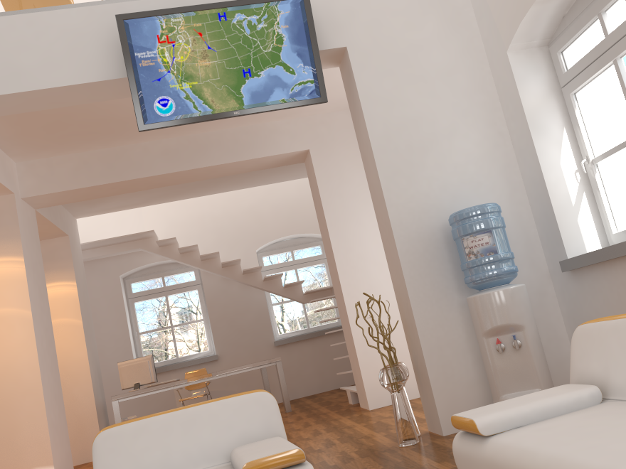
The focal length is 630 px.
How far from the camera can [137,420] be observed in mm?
3124

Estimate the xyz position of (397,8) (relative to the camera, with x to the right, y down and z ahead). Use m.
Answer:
(0.68, -1.81, 5.01)

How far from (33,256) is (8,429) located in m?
1.76

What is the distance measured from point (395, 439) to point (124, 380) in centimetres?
501

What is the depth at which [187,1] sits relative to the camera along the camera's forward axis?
4802 millimetres

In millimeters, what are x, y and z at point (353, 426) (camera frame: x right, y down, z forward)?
(384, 1791, 5907)

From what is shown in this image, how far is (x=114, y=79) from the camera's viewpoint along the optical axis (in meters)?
4.61

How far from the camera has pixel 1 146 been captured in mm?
6324

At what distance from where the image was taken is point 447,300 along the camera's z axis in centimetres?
459

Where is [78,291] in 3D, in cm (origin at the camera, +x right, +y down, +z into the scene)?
(-318, 78, 867)

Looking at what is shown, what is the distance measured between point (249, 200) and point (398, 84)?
6.51 metres

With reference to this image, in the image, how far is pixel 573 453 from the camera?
179 cm

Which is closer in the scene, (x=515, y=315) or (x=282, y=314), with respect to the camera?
(x=515, y=315)

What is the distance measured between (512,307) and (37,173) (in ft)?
17.0

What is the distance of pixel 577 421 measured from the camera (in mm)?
2157

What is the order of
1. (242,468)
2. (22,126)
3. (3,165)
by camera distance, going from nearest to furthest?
(242,468) < (22,126) < (3,165)

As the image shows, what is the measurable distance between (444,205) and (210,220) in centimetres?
682

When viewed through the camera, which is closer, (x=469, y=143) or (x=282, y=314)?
(x=469, y=143)

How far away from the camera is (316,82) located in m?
4.70

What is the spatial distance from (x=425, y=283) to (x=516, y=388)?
37.4 inches

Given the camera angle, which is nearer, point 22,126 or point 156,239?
point 22,126

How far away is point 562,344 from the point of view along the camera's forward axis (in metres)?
4.63

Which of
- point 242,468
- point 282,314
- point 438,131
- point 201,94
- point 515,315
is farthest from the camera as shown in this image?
point 282,314
